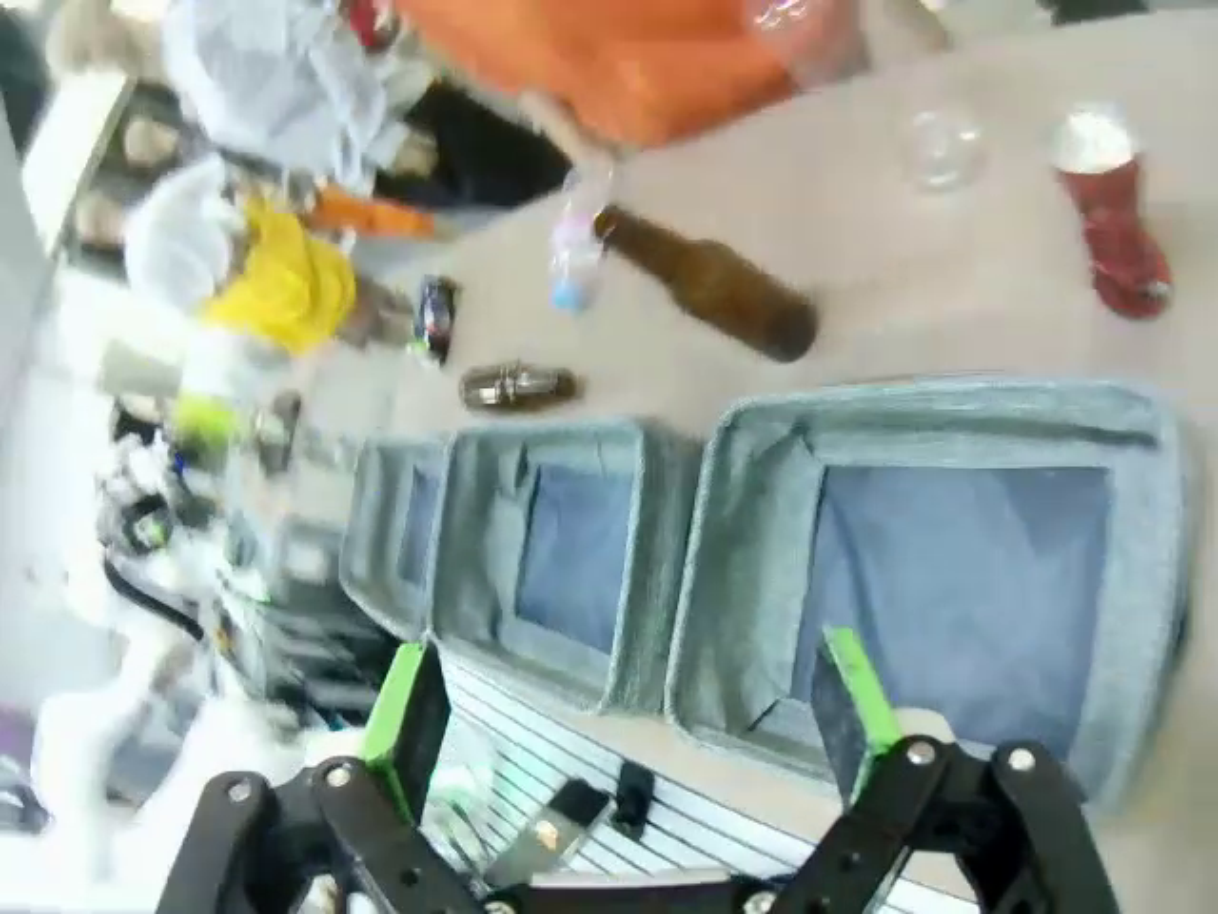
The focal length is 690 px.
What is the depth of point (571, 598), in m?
0.65
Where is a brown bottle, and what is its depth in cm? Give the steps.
Location: (712, 284)
Edge pixels: (686, 311), (724, 245)
Size in the image = sqrt((724 - 686)**2 + (311 - 245)**2) = 76 px
Physical size ~ 5.0 cm
Distance = focal length * physical size / size in the image = 690 * 5.0 / 76 = 45.4 cm
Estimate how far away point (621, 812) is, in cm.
72.2
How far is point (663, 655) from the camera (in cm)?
49.5
